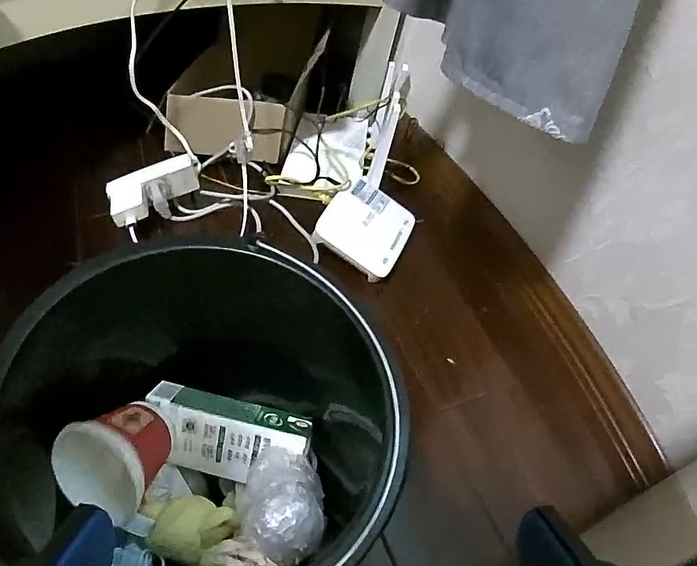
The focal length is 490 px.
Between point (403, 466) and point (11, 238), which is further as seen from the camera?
point (11, 238)

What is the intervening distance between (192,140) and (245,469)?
55.4 centimetres

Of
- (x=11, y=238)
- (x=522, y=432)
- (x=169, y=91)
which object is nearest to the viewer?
(x=522, y=432)

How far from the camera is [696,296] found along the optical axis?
1.347 feet

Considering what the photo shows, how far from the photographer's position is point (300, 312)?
32.2 centimetres

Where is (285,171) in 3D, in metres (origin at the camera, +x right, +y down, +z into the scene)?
(-0.094, -0.174, 0.732)

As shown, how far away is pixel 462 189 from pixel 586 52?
0.43 meters

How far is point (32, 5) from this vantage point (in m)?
0.47

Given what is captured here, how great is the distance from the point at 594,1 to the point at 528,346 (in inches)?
17.69

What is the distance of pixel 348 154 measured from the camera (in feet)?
2.58

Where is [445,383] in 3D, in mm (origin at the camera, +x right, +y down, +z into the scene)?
(116, 117, 559)

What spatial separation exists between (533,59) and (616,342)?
1.171 ft

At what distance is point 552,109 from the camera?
1.130ft

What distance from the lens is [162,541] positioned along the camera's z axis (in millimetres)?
277

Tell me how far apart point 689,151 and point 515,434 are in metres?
0.38

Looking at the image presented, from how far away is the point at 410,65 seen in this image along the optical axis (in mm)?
794

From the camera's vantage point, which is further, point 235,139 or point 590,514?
point 235,139

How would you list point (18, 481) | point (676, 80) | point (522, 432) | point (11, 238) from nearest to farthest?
point (18, 481), point (676, 80), point (522, 432), point (11, 238)

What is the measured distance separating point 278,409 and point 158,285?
0.474 feet

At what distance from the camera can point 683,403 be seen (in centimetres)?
43.8

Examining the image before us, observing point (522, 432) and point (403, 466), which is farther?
point (522, 432)

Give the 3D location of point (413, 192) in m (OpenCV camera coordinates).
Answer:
(0.106, -0.150, 0.781)

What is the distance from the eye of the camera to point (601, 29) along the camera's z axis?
0.30 metres
